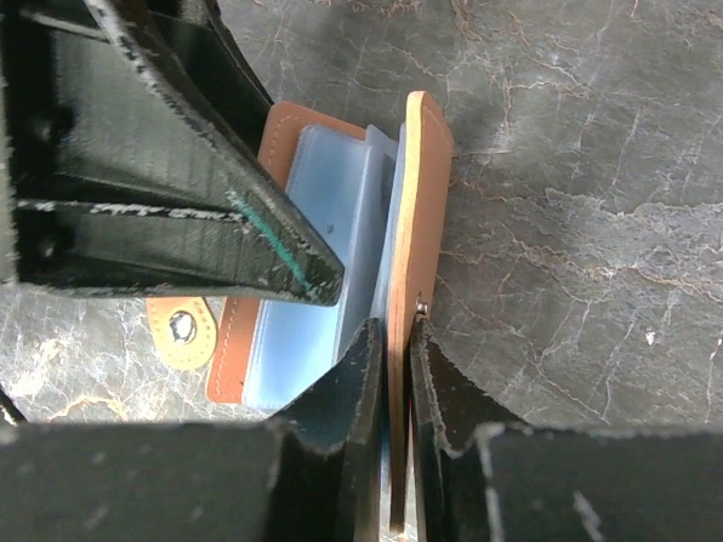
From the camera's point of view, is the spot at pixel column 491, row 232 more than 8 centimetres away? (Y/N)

Y.

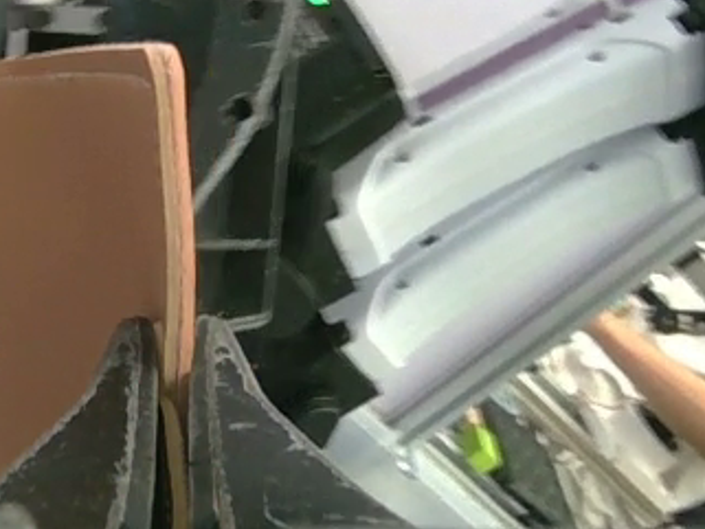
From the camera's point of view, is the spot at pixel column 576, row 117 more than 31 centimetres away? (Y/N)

Y.

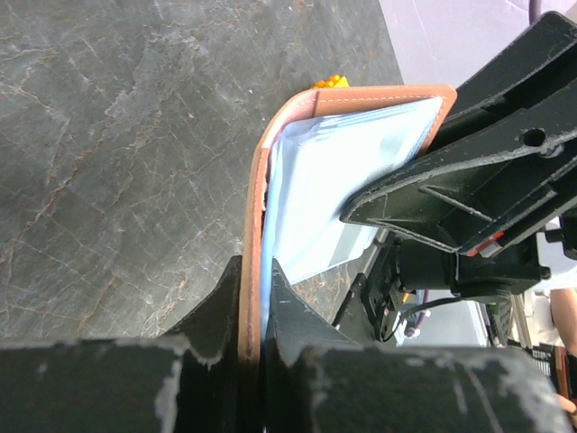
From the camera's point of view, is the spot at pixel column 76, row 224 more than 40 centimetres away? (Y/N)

N.

